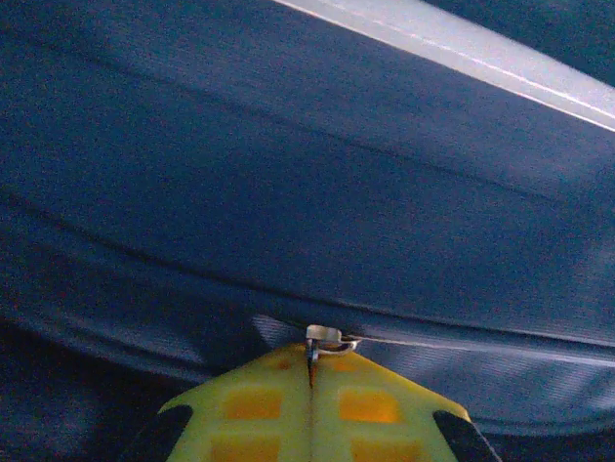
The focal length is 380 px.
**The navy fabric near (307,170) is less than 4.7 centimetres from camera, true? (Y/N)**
N

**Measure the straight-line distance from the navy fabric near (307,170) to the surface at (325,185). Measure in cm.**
0.6 centimetres

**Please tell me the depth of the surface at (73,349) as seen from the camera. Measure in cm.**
8.5 centimetres

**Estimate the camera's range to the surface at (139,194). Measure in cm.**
8.3 centimetres

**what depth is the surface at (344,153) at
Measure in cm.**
9.1 centimetres

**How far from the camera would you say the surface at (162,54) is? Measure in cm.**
7.9 centimetres

